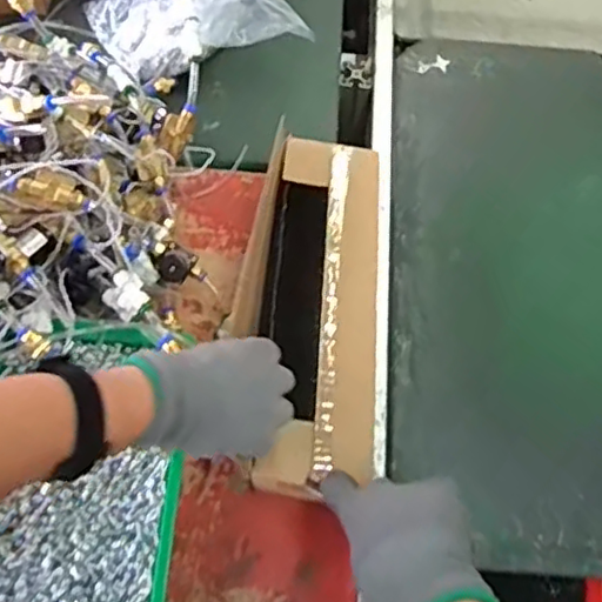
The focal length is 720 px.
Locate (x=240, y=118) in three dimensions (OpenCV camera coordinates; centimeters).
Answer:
(-6.9, -20.9, 80.0)

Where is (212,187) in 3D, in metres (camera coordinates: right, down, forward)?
(-0.098, -0.127, 0.786)

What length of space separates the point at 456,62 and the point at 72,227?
489 mm

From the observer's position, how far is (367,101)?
0.84 m

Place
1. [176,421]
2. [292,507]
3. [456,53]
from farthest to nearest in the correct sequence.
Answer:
[456,53], [292,507], [176,421]

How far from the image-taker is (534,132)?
2.655 ft

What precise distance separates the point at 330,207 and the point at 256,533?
30.1 centimetres

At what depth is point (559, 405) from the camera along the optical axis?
698 mm

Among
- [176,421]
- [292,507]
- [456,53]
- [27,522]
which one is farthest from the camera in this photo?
[456,53]

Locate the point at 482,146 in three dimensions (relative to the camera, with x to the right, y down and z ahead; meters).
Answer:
(0.209, -0.178, 0.802)

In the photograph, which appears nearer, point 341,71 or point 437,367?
point 437,367

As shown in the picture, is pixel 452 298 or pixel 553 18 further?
pixel 553 18

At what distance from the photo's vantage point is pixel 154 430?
49.5 cm

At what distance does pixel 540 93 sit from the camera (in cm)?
82.6

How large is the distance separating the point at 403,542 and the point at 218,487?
0.785 ft

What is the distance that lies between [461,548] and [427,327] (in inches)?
10.58

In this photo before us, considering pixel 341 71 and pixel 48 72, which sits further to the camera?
pixel 341 71

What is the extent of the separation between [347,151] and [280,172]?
2.77 inches

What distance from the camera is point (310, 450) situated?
58.4cm

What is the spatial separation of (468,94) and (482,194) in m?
0.13

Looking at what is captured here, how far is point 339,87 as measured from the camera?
839 mm

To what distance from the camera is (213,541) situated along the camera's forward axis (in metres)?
0.66

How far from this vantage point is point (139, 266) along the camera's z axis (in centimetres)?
70.2
